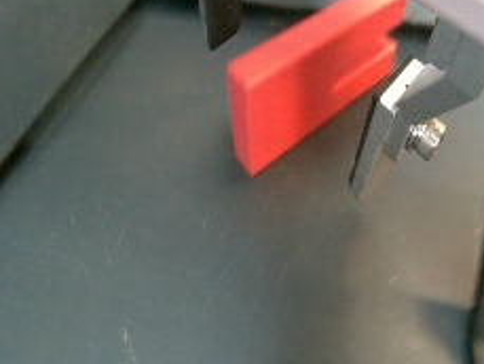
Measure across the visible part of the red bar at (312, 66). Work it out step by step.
Real size ≈ 4.8 cm
Opposite edges: (287, 32), (343, 107)
Apparent size = √((343 − 287)² + (107 − 32)²) = 94 px
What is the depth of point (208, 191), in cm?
15.3
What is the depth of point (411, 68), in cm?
11.0
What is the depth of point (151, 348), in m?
0.116
